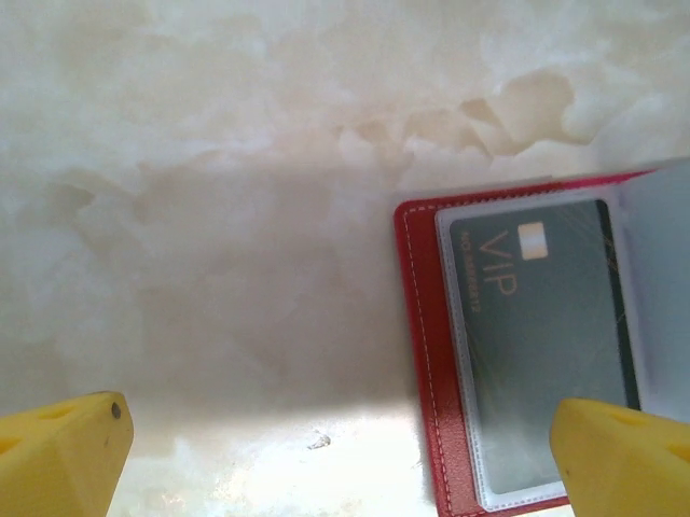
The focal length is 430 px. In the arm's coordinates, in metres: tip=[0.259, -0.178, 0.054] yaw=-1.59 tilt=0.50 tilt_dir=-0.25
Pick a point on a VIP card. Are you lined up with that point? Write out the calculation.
VIP card: pixel (540, 334)
Going straight down, the gripper lands at: (324, 373)
Offset right in the picture ~ 0.072 m
Offset up in the picture ~ 0.012 m
Picture right, in the arm's axes = (cos(yaw), sin(yaw)) = (cos(-1.59), sin(-1.59)) = (-0.019, -1.000)
Picture up, in the arm's axes = (-sin(yaw), cos(yaw)) = (1.000, -0.019)
Move = offset right * picture right + offset up * picture up = 0.072 * (-0.019, -1.000) + 0.012 * (1.000, -0.019) = (0.011, -0.072) m
New position = tip + move = (0.259, -0.178) + (0.011, -0.072) = (0.270, -0.250) m
Distance to move = sqrt(0.011**2 + (-0.072)**2) = 0.073 m
Lined up (within 0.02 m)? 0.073 >= 0.02, so no
